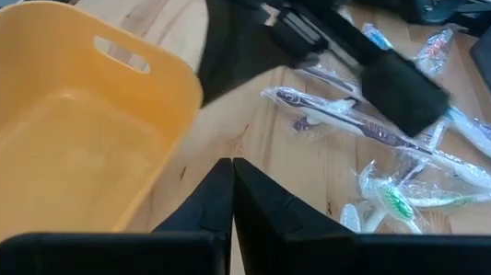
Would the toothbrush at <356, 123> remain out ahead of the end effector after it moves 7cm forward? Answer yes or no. yes
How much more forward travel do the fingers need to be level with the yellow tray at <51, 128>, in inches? 4.7in.
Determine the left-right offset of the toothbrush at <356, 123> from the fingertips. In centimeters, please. 11.9cm right.
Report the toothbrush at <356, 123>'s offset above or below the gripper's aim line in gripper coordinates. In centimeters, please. The gripper should go 4.2cm down.
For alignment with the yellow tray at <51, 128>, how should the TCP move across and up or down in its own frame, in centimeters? Move 13.5cm left and 3.5cm down.
